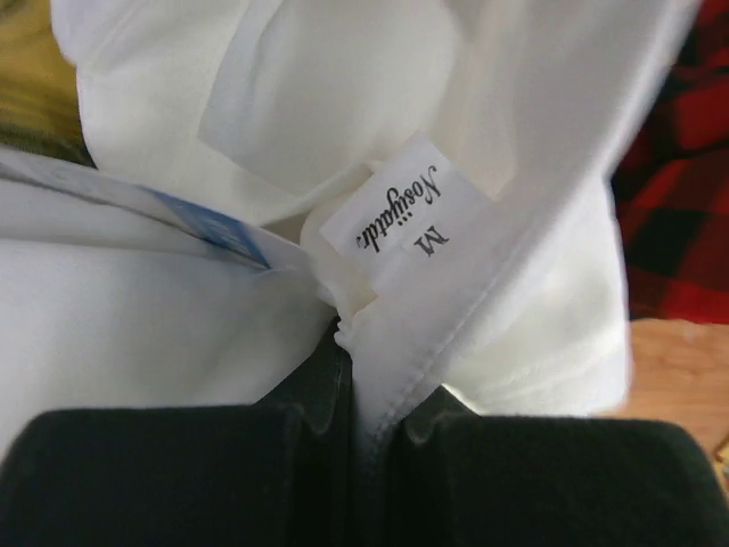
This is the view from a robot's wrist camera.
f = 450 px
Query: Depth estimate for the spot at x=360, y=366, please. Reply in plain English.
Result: In this image, the depth of the spot at x=360, y=366 is roughly 3.6 in.
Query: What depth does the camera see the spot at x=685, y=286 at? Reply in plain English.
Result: From the lens, the spot at x=685, y=286 is about 8.8 in away.
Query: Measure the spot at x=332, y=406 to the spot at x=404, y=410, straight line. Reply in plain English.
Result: A straight line from the spot at x=332, y=406 to the spot at x=404, y=410 would be 0.5 in long.
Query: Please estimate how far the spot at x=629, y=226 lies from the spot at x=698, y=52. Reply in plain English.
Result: The distance from the spot at x=629, y=226 to the spot at x=698, y=52 is 10.5 in.
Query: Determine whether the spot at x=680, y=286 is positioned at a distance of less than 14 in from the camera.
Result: yes
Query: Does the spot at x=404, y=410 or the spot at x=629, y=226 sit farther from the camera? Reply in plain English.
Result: From the camera's viewpoint, the farther of the spot at x=404, y=410 and the spot at x=629, y=226 is the spot at x=629, y=226.
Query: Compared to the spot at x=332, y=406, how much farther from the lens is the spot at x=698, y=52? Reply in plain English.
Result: From the viewpoint, the spot at x=698, y=52 is farther than the spot at x=332, y=406 by approximately 12.9 in.
